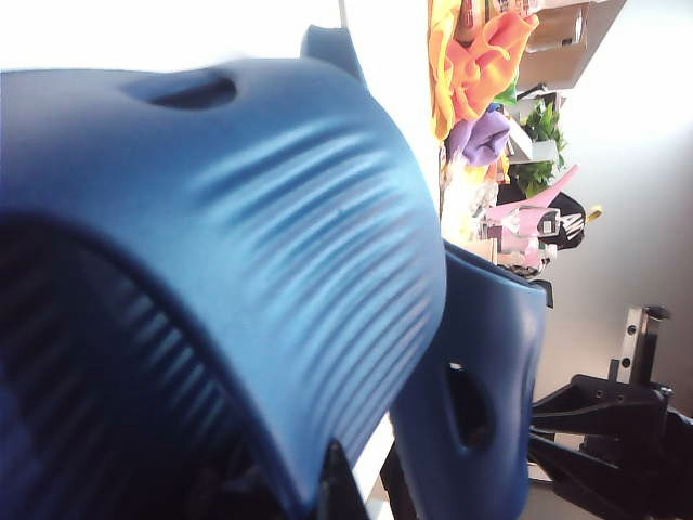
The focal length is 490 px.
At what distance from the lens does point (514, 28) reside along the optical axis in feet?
2.426

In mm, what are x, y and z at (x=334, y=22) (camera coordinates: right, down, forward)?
(-15, -163, 337)

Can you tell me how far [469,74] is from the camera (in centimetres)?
76.3

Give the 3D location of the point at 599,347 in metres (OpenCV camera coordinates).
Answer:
(1.875, 0.661, 3.805)

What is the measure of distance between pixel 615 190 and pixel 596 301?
0.840 metres

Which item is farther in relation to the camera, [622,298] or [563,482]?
[622,298]

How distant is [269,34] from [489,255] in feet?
1.955

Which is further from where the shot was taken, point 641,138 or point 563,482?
point 641,138

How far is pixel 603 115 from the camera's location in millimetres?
3451

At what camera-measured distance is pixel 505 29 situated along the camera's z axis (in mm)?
740

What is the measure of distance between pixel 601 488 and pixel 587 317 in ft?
12.721

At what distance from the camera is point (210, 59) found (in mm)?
203

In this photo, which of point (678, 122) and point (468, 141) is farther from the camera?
point (678, 122)

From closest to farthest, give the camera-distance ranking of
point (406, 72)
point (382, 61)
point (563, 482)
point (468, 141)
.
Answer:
point (563, 482) < point (382, 61) < point (406, 72) < point (468, 141)

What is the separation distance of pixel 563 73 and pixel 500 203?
0.457 metres

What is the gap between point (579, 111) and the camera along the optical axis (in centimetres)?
348.7

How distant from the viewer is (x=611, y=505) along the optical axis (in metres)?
0.277

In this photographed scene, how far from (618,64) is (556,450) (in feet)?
12.361

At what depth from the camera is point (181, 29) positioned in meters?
0.185

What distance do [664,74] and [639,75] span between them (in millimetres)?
151

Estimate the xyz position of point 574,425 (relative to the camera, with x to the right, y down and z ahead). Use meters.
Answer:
(0.127, 0.095, 0.287)

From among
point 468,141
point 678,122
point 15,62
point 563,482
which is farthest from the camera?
point 678,122

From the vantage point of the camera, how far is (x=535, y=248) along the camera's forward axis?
4.727 feet
